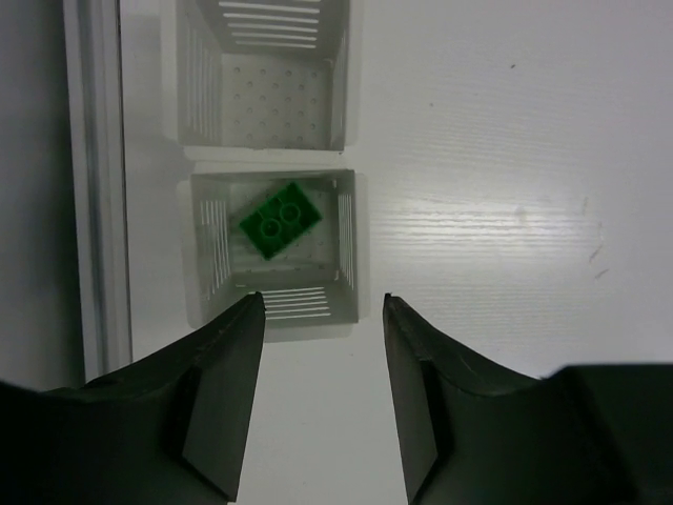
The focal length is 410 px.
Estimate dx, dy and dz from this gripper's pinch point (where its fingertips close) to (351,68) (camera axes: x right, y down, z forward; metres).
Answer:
(0.012, -0.100, 0.033)

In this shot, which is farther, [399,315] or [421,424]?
[399,315]

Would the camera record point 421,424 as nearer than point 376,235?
Yes

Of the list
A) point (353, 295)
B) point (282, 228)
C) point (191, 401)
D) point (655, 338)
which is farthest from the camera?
point (655, 338)

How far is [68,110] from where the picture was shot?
28.7 cm

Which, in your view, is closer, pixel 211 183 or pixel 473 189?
pixel 211 183

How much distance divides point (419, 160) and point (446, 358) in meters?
0.229

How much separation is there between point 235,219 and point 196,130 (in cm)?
8.9

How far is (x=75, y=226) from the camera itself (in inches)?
11.59

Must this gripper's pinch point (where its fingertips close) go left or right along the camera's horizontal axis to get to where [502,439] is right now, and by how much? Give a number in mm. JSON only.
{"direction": "right", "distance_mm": 27}

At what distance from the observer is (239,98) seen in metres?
0.275

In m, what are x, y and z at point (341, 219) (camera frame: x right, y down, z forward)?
(0.000, -0.021, 0.265)

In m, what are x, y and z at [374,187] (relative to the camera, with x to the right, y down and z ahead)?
(0.025, -0.046, 0.295)

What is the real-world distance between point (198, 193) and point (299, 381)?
0.569 ft

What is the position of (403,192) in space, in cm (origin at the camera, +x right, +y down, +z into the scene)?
(4.5, -4.4, 29.8)

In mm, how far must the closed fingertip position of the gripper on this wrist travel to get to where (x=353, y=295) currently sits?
64

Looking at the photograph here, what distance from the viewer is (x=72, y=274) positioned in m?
0.295

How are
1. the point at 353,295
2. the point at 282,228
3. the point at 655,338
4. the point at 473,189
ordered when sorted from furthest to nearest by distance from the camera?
the point at 655,338 > the point at 473,189 > the point at 282,228 > the point at 353,295

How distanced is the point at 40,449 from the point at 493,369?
0.072 meters

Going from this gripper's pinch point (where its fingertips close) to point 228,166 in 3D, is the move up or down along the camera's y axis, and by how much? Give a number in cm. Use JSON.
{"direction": "up", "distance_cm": 5.7}

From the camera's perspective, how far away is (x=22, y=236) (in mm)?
292

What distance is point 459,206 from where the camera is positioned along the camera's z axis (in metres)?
0.303

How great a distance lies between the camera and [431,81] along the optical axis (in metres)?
0.288

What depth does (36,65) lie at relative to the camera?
28.0 cm

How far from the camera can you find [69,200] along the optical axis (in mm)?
293

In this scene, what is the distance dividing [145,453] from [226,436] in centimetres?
4.4

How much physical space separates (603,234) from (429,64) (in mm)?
186
